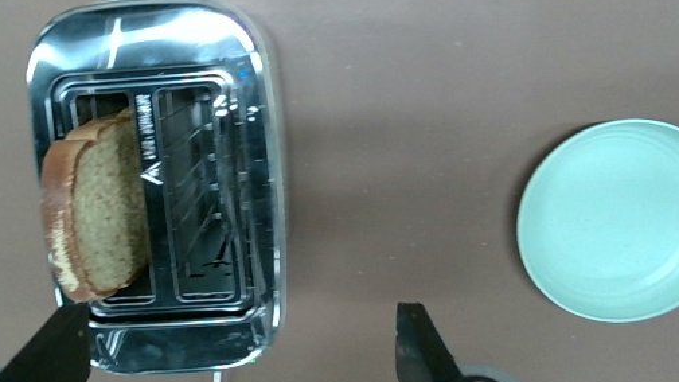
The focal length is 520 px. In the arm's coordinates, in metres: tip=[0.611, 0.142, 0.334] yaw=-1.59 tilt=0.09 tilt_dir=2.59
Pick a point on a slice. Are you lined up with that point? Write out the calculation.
Slice: at (94, 215)
Where the gripper would land: (273, 172)
Error right in the picture ≈ -0.103 m
Error up in the picture ≈ -0.016 m
Picture right, in the arm's axes = (cos(yaw), sin(yaw)) = (cos(-1.59), sin(-1.59)) = (-0.019, -1.000)
Picture up, in the arm's axes = (-sin(yaw), cos(yaw)) = (1.000, -0.019)
Move = error right × picture right + error up × picture up = -0.103 × (-0.019, -1.000) + (-0.016) × (1.000, -0.019) = (-0.014, 0.103) m
Target = tip + move = (0.611, 0.142) + (-0.014, 0.103) = (0.597, 0.245) m
Length of the move = √((-0.014)² + 0.103²) = 0.104 m
Lined up (within 0.02 m)? 0.104 ≥ 0.02, so no
